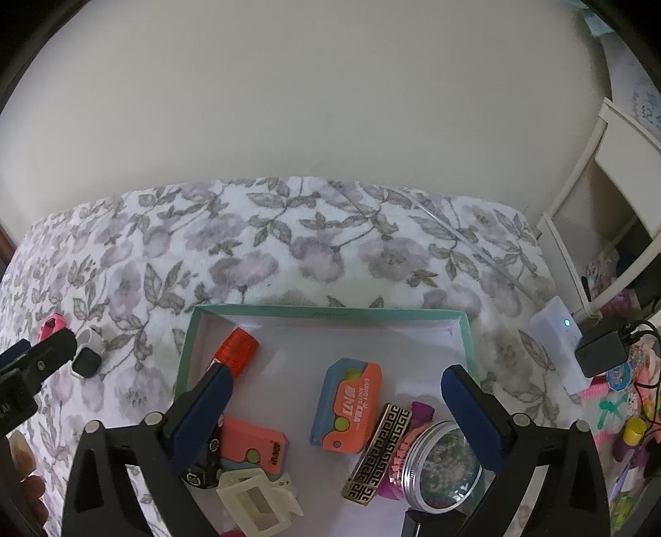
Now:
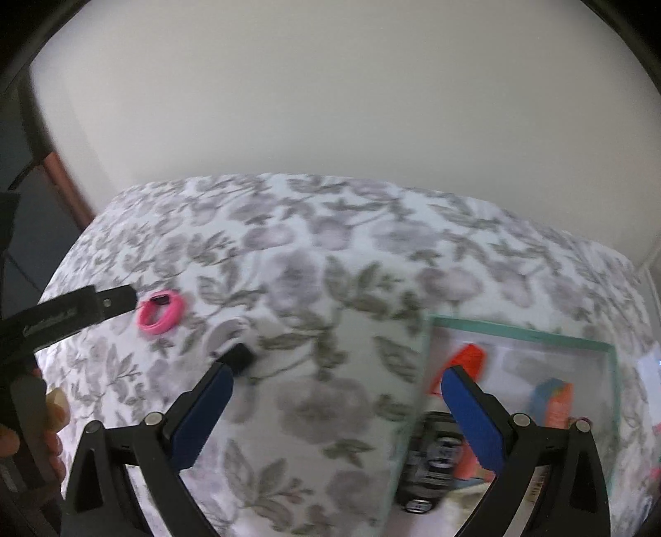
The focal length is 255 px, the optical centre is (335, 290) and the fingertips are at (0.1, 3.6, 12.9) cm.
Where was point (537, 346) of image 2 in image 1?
[321, 323]
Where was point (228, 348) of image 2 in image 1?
[78, 353]
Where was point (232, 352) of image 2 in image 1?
[82, 355]
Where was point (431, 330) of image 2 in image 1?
[196, 319]
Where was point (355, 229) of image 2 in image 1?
[176, 233]
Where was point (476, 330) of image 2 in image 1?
[246, 313]
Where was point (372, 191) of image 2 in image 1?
[198, 192]
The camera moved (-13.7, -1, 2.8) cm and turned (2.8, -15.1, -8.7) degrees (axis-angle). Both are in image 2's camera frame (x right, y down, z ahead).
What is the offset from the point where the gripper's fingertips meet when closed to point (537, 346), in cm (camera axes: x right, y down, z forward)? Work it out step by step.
In image 1: (321, 323)
Lens distortion: too large to triangulate
Depth by eye: about 17.6 cm
Right of the camera: about 18.7 cm
Down from the camera: about 5.1 cm
Offset = (right, down, depth) - fingertips = (18.7, 5.1, 17.6) - (0.1, 3.6, 12.9) = (18.6, 1.5, 4.7) cm
Between the fingers? no
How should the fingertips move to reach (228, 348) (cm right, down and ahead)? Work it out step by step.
In image 1: (78, 353)
Lens distortion: too large to triangulate
Depth by eye: about 18.6 cm
Right of the camera: about -8.4 cm
Down from the camera: about 4.6 cm
Offset = (right, down, depth) - fingertips = (-8.4, 4.6, 18.6) - (0.1, 3.6, 12.9) = (-8.5, 1.0, 5.7) cm
Between the fingers? no
